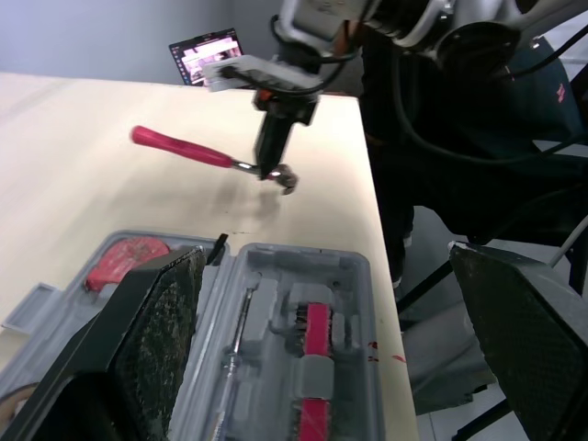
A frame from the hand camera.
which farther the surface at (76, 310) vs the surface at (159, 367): The surface at (76, 310)
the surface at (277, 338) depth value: 26.7 cm
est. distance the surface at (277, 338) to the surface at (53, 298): 18.1 cm
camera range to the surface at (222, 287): 29.3 cm
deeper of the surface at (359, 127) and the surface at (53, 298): The surface at (359, 127)
